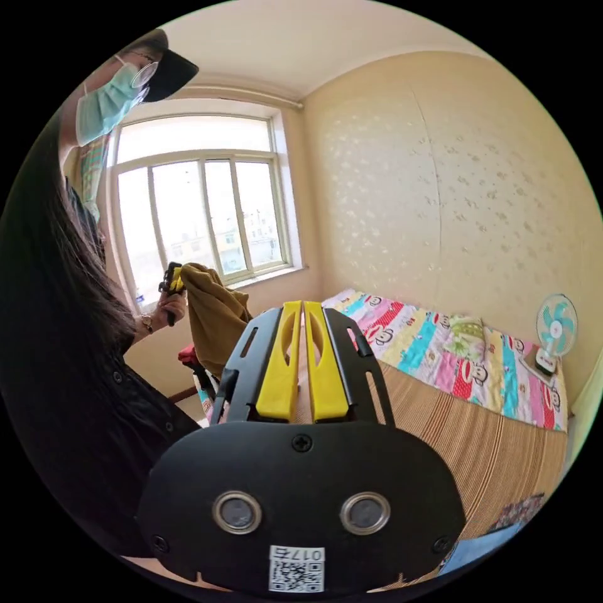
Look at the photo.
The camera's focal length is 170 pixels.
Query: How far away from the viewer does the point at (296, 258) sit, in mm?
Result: 1860 mm
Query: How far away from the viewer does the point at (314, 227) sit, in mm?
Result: 1810 mm
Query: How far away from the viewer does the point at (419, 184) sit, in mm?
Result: 896 mm
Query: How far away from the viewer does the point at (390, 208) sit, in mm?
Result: 1155 mm
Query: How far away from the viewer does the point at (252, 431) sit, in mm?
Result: 47 mm
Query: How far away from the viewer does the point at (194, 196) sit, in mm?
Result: 1215 mm
